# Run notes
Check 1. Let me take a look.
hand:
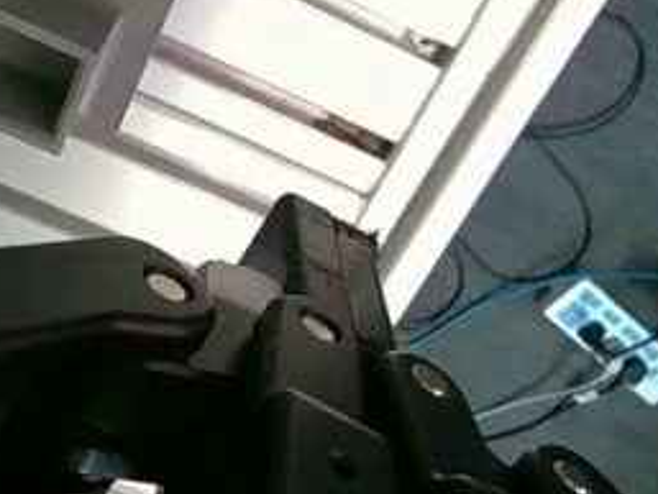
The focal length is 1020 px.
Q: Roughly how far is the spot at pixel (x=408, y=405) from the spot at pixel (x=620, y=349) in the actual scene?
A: 133.6 cm
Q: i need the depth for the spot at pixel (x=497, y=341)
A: 141.5 cm
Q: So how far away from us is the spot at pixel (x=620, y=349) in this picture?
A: 139.2 cm
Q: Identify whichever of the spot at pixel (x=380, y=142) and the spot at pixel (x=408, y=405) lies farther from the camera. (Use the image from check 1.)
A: The spot at pixel (x=380, y=142)
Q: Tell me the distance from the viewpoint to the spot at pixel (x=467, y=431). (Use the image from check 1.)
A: 12.1 cm
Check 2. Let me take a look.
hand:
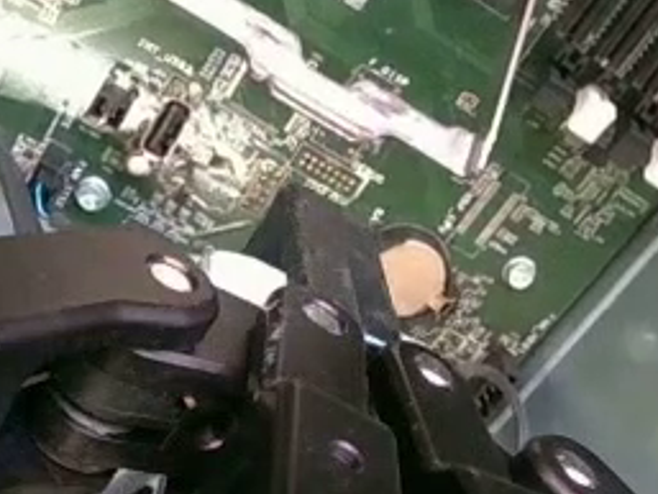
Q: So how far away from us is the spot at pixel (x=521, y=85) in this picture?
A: 22.8 cm
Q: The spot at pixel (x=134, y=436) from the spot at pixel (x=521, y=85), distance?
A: 14.5 cm
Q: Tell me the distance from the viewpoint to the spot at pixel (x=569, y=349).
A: 24.8 cm
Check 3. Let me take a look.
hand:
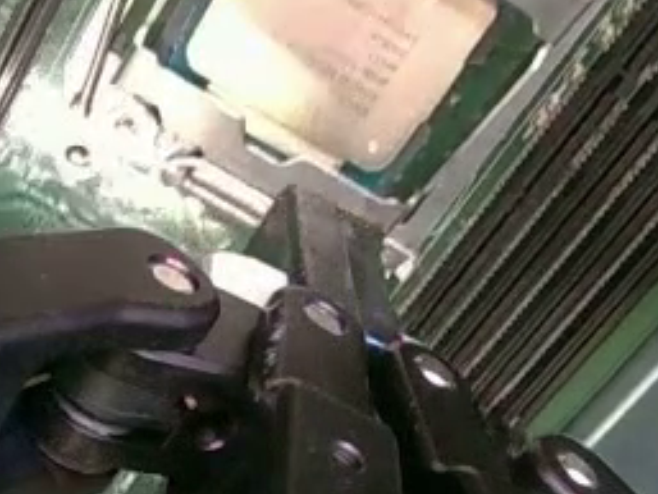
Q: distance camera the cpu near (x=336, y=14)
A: 17.8 cm
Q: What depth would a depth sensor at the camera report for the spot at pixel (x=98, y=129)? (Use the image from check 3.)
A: 18.9 cm
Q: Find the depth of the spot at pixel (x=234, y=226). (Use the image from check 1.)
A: 38.9 cm
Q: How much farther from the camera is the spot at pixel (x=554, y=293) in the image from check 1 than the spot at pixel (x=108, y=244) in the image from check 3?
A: 125.9 cm
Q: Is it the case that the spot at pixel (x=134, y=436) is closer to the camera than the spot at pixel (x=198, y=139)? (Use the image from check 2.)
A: Yes
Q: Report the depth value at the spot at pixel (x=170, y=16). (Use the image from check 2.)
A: 21.7 cm
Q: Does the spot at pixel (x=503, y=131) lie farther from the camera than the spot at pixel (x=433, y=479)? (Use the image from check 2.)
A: Yes
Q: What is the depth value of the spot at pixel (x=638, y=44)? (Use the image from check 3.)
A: 19.0 cm
